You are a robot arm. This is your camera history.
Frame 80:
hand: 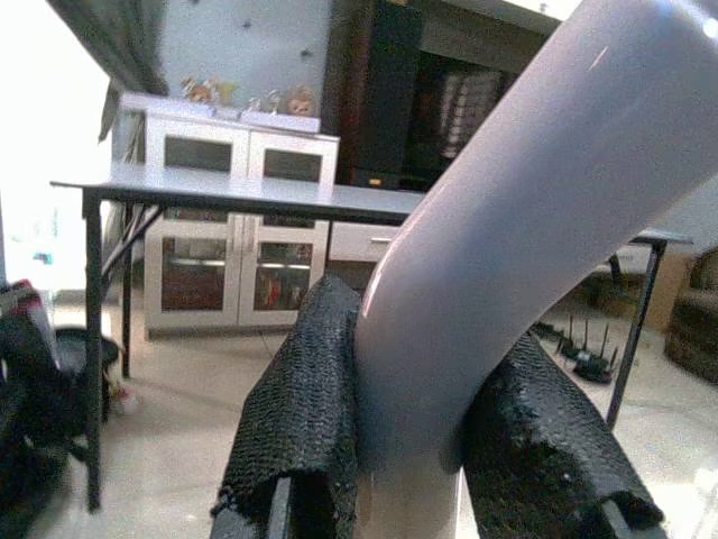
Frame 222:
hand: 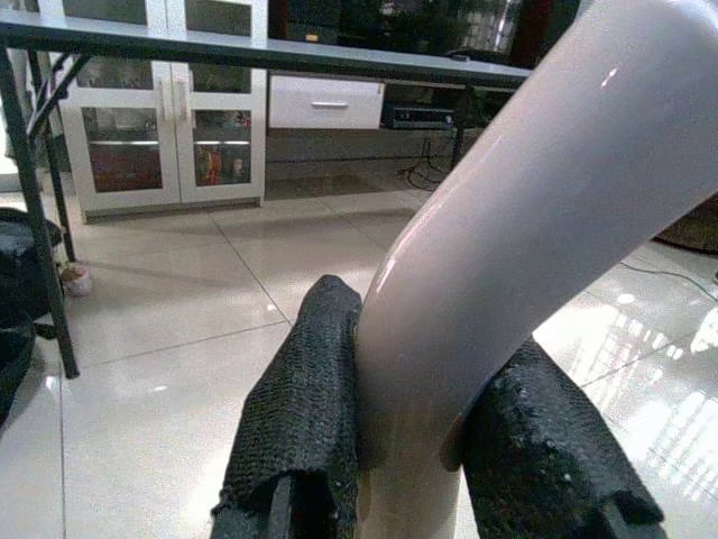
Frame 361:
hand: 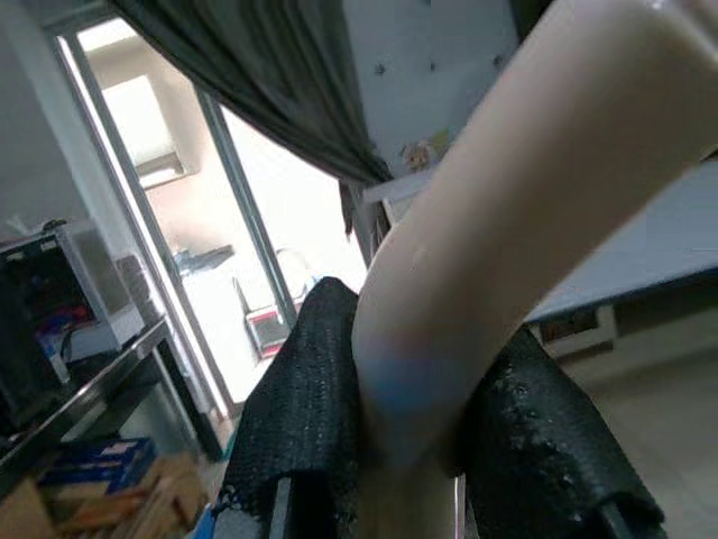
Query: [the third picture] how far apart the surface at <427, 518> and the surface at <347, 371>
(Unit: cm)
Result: 3.3 cm
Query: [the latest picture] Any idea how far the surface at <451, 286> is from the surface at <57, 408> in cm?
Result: 124.3 cm
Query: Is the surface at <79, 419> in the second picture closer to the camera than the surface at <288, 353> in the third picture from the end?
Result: no
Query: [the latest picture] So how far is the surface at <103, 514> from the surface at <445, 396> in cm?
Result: 113.1 cm
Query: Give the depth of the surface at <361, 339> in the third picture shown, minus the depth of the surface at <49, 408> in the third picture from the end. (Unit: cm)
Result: -86.5 cm
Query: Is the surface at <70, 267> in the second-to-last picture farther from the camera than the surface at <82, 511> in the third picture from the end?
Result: yes
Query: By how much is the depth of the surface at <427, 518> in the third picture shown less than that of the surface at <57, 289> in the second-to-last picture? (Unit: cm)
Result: 75.9 cm
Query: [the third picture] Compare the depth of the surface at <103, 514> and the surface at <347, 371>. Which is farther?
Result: the surface at <103, 514>
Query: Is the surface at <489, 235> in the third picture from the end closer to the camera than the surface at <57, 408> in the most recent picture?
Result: yes
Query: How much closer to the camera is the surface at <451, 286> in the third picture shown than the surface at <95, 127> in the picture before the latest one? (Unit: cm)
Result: 131.7 cm
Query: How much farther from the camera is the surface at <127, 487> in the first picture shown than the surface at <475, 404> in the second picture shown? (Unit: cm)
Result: 85.6 cm
